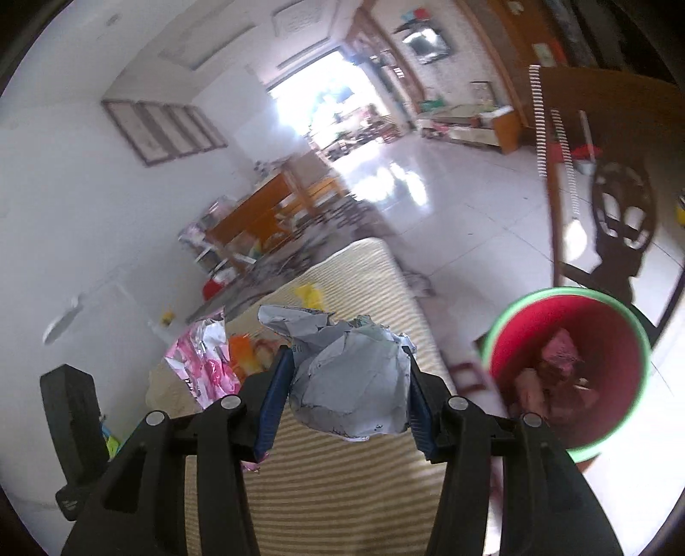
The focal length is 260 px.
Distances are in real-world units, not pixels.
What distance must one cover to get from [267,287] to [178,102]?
3049mm

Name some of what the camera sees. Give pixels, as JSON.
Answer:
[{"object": "red bin", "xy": [570, 368]}]

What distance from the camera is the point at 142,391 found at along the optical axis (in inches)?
25.36

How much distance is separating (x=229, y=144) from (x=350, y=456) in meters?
3.69

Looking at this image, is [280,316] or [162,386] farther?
[162,386]

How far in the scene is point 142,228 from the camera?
1.03m

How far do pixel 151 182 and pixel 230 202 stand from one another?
75.4cm

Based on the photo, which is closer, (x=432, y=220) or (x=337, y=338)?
(x=337, y=338)

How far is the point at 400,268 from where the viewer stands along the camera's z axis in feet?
1.36

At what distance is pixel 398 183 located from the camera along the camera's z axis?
8.984 feet

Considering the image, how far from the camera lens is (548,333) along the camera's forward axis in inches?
13.14

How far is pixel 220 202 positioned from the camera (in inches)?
70.39

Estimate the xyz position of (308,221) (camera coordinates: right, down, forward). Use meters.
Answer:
(-0.116, -0.223, 0.870)

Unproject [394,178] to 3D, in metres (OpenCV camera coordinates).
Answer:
(0.612, -1.286, 2.894)

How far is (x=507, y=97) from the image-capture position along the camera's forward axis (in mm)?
1617

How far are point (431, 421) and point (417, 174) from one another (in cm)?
298.3

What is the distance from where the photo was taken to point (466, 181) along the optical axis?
1.99 m

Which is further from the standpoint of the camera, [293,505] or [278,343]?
[278,343]
